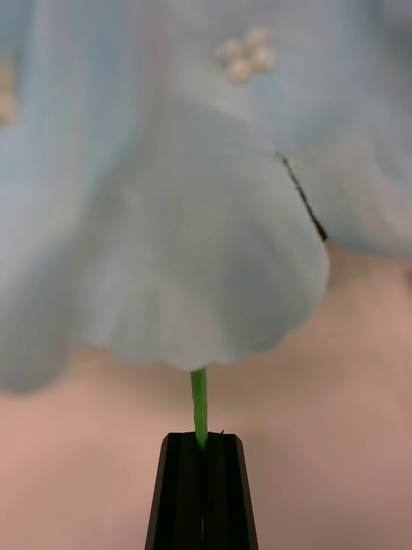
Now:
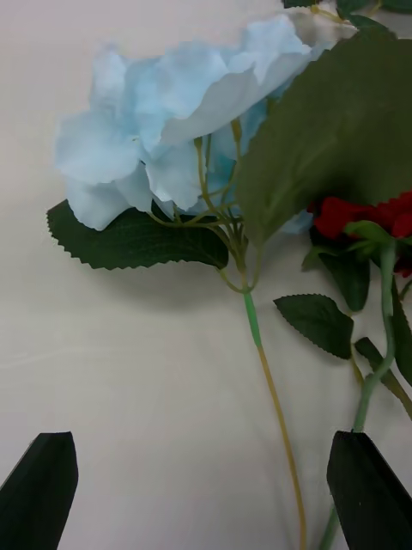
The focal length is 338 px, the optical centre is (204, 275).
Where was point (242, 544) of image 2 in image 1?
out of view
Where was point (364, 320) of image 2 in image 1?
out of view
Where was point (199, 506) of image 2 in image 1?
out of view
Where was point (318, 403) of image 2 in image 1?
out of view
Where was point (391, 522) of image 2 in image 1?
on the gripper
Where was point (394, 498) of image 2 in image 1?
on the gripper
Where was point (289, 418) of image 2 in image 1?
out of view
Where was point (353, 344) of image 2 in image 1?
out of view
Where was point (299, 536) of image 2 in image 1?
out of view
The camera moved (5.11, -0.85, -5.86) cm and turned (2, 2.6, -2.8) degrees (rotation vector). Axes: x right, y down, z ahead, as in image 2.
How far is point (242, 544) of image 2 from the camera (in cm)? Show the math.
In image 1: out of view, so can't triangulate
Depth ≈ 19.6 cm
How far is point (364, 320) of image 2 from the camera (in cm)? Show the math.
In image 1: out of view, so can't triangulate
Depth ≈ 21.7 cm
